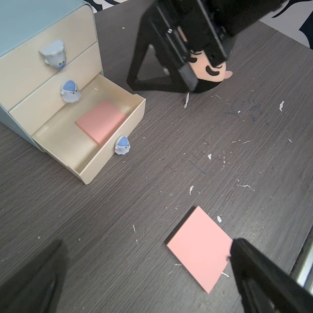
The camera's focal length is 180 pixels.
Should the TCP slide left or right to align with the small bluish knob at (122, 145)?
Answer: Left.
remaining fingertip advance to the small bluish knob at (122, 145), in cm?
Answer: 20.4 centimetres.
